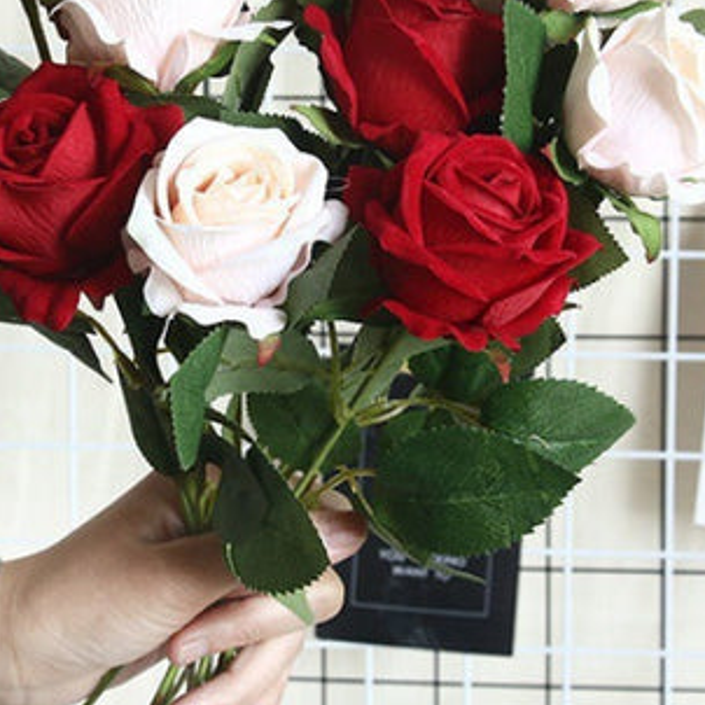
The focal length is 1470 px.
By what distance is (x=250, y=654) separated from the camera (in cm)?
68

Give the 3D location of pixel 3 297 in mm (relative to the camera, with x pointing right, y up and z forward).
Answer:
(-128, 20, 537)

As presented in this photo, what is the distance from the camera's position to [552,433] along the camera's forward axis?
1.83 ft

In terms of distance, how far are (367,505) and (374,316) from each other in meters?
0.08

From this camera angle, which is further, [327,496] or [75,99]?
[327,496]

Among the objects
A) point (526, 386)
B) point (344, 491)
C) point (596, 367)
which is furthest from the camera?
point (596, 367)

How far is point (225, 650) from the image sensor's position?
2.17ft

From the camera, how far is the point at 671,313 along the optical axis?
107 cm

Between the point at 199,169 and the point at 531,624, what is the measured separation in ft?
2.50

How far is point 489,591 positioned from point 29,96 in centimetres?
71

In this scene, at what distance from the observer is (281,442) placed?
562 mm

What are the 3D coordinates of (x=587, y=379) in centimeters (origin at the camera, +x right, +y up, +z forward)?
(17, -2, 110)

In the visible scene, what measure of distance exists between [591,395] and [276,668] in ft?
0.72

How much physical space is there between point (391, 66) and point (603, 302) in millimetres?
646

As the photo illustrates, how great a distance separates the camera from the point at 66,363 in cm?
112

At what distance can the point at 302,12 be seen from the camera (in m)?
0.54

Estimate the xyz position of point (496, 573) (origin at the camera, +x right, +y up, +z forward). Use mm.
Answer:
(105, -160, 1092)

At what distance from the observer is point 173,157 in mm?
460

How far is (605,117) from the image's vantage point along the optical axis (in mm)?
479

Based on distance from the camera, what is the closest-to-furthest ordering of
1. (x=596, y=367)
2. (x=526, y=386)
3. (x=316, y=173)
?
1. (x=316, y=173)
2. (x=526, y=386)
3. (x=596, y=367)

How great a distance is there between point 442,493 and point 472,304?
0.33 ft

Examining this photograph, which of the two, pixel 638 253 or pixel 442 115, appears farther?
pixel 638 253

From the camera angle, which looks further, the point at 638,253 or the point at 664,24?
the point at 638,253
